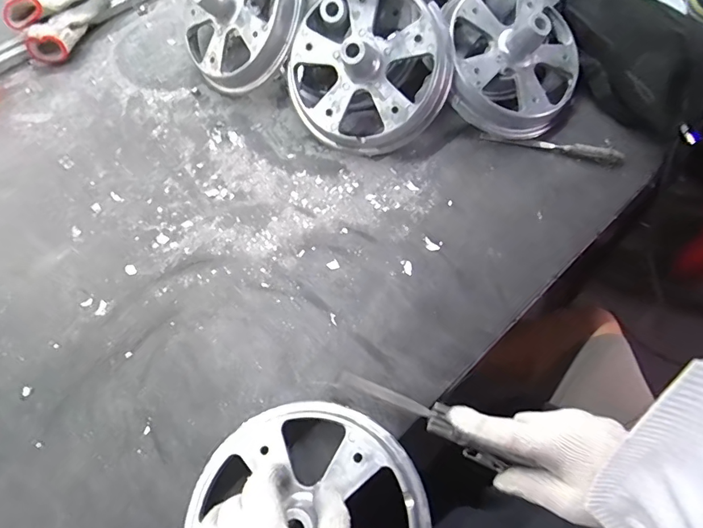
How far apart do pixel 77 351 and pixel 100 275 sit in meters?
0.09

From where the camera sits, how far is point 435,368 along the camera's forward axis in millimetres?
463

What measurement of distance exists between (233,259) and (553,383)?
0.46 m

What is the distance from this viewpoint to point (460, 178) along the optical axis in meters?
0.56

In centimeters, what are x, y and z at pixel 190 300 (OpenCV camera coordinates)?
(-18.1, 4.1, 51.0)

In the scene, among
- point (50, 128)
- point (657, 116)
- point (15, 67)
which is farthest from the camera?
point (15, 67)

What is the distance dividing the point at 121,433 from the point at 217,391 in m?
0.10

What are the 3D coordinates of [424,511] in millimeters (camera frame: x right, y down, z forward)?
(64, 217, 397)

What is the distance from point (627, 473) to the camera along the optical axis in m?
0.34

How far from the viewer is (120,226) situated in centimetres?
55.7

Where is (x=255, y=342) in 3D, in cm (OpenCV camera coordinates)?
(-10.2, 8.4, 48.2)

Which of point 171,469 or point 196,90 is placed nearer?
point 171,469

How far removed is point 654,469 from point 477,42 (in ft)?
1.60

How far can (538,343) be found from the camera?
26.35 inches

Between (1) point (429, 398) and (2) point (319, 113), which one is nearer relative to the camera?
(1) point (429, 398)

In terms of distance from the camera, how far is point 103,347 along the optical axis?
1.598 feet

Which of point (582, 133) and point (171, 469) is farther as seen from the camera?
point (582, 133)

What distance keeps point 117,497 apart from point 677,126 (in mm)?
681

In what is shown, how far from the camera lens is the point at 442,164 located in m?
0.57

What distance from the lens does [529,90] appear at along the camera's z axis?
1.741ft

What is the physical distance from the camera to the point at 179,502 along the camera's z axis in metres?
0.42

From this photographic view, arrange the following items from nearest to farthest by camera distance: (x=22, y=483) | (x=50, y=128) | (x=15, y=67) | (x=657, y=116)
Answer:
1. (x=22, y=483)
2. (x=657, y=116)
3. (x=50, y=128)
4. (x=15, y=67)

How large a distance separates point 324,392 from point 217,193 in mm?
287
